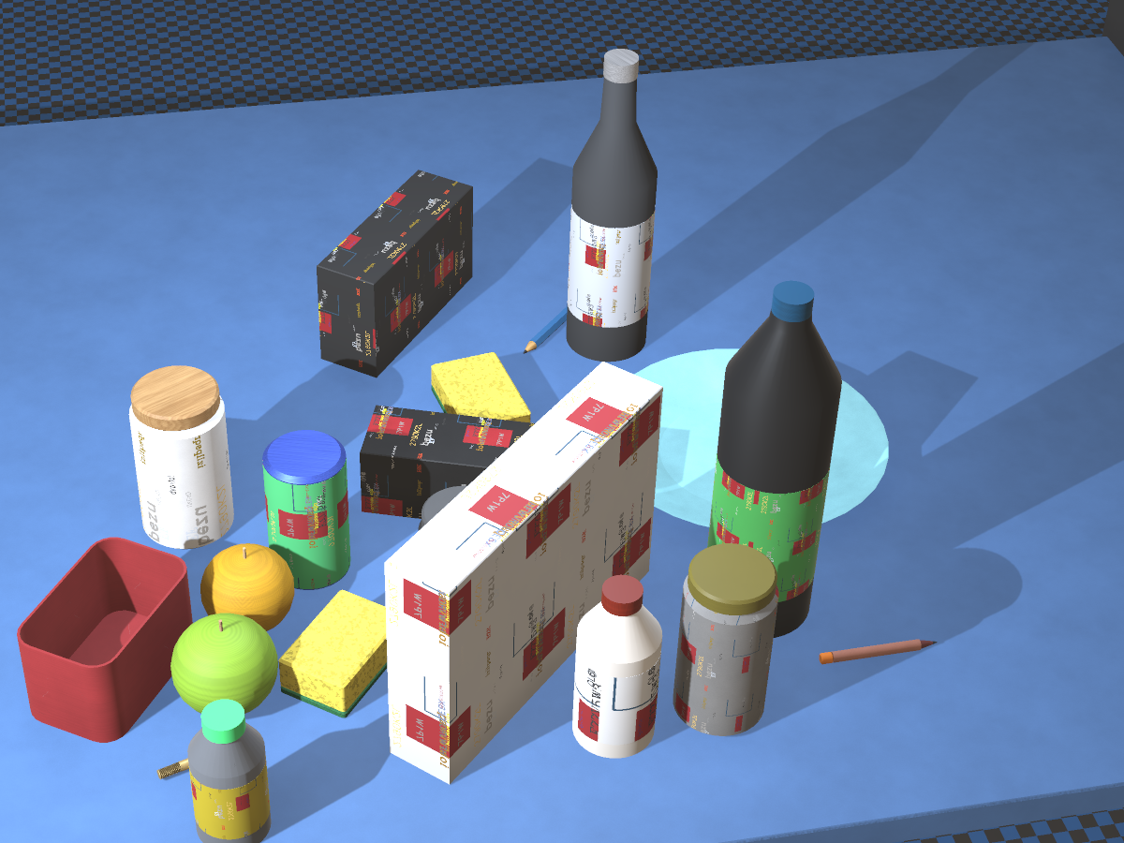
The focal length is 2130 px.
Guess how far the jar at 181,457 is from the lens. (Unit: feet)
5.6 feet
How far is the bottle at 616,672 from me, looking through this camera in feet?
5.1 feet
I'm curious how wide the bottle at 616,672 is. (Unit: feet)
0.2 feet
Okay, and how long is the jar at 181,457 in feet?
0.5 feet
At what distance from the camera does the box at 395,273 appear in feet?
6.3 feet
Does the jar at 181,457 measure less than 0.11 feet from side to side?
no
